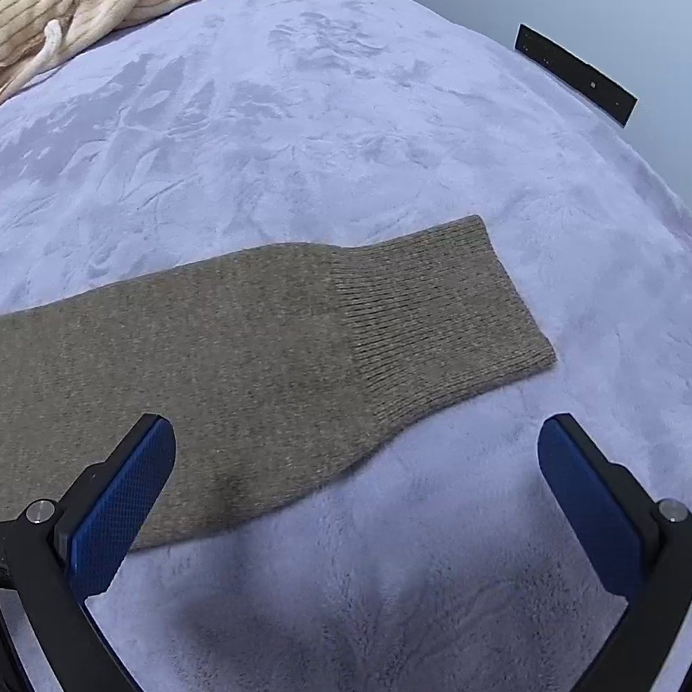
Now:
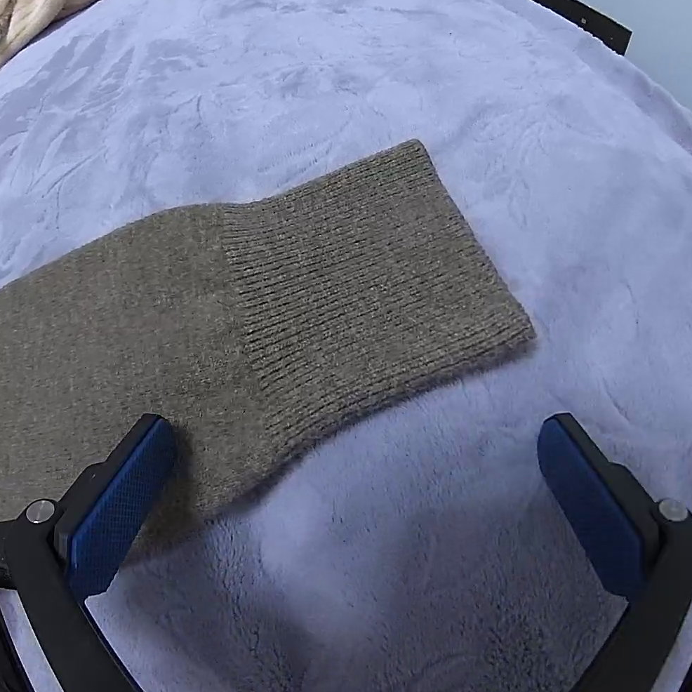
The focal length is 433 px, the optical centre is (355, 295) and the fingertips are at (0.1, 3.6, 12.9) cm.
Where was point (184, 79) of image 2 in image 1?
[276, 127]
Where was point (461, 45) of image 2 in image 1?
[506, 134]
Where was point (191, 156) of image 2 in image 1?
[293, 200]
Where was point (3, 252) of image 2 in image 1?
[95, 253]
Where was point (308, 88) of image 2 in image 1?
[387, 156]
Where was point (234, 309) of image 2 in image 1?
[346, 328]
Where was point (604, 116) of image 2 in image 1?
[610, 204]
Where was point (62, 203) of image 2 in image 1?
[160, 219]
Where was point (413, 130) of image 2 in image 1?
[471, 204]
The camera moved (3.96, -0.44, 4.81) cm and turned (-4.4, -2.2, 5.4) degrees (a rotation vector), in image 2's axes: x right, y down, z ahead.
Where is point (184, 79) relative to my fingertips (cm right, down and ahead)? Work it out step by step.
Same point in image 1: (276, 127)
Lens distortion: too large to triangulate
Depth by eye: about 19.5 cm
Right of the camera: about -9.0 cm
Down from the camera: about -11.4 cm
Offset = (right, down, depth) - fingertips = (-9.0, -11.4, 19.5) - (0.1, 3.6, 12.9) = (-9.1, -15.0, 6.6) cm
Between the fingers? no
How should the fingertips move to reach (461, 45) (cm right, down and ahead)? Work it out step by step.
Same point in image 1: (506, 134)
Lens distortion: noticeable, but triangulation still works here
Corrected for the turn = (506, 134) rotated by (4.4, 2.2, -5.4) degrees = (512, 77)
Parallax in x = 512 - 461 = 51 px
Pixels from centre = 512 - 355 = 157 px
Depth = (focal length * move right - pixels from centre * move ahead) / parallax = (433 * 3.96 - 157 * 4.81) / 51 = (1714.68 - 755.17) / 51 = 959.51 / 51 = 18.8 cm
Right of the camera: about 5.4 cm
Down from the camera: about -12.7 cm
Offset = (right, down, depth) - fingertips = (5.4, -12.7, 18.8) - (0.1, 3.6, 12.9) = (5.3, -16.3, 5.9) cm
Between the fingers? no
